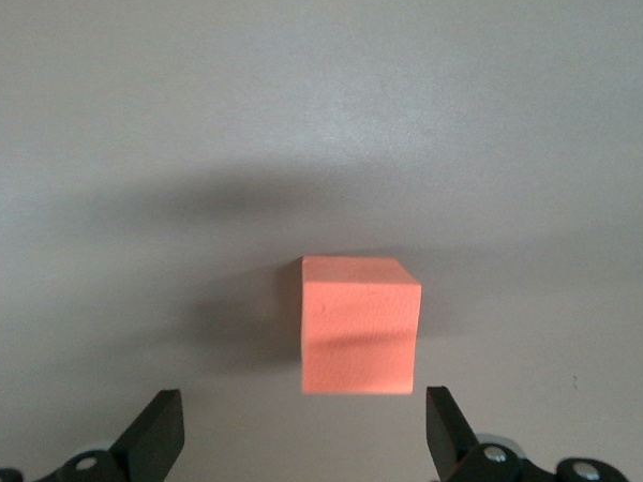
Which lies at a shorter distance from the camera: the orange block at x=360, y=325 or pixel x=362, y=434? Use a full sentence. Of the orange block at x=360, y=325 and pixel x=362, y=434, the camera is closer to the orange block at x=360, y=325.
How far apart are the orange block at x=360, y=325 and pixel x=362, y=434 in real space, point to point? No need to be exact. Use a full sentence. The actual distance between the orange block at x=360, y=325 and pixel x=362, y=434 is close to 12cm.
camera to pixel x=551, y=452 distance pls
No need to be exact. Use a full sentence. The scene depth at pixel x=551, y=452 is 30cm.
